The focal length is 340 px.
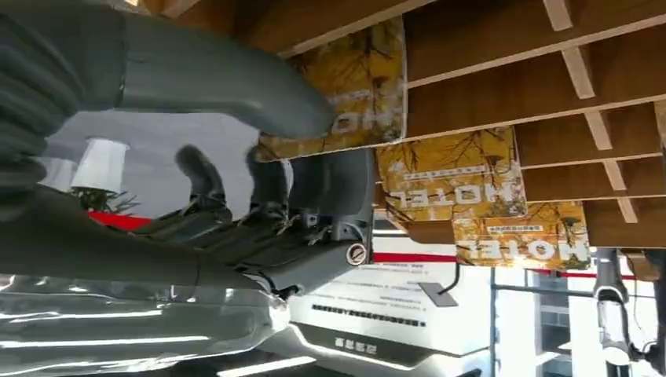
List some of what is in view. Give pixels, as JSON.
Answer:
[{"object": "yellow card", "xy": [369, 71]}]

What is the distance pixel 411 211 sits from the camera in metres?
0.161

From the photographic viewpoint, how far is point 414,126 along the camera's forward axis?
0.453ft
